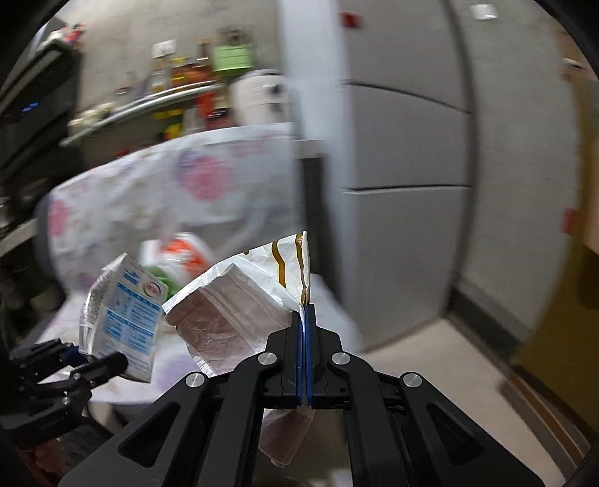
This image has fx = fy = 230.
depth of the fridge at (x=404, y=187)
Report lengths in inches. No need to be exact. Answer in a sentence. The depth is 23 inches.
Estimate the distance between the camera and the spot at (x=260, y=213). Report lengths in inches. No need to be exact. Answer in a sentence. That's 21 inches.
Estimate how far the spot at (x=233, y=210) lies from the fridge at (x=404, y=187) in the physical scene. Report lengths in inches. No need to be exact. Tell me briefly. About 18 inches, straight-line.
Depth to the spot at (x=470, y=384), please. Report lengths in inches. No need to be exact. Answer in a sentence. That's 23 inches.
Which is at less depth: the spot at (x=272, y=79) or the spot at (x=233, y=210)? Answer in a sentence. The nearer one is the spot at (x=233, y=210).
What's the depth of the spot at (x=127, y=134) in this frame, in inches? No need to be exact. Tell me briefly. Depth: 28 inches.
